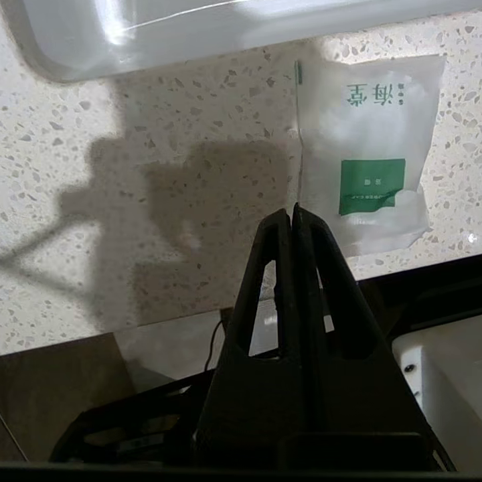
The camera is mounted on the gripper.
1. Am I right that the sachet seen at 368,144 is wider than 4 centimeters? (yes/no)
yes
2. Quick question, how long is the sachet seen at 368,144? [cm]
9.2 centimeters
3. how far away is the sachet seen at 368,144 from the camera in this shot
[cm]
19.2 centimeters
